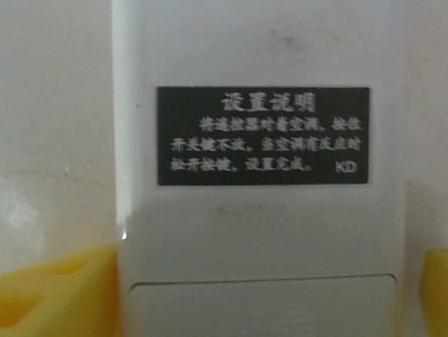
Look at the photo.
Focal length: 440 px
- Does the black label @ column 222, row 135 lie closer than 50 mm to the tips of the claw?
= yes
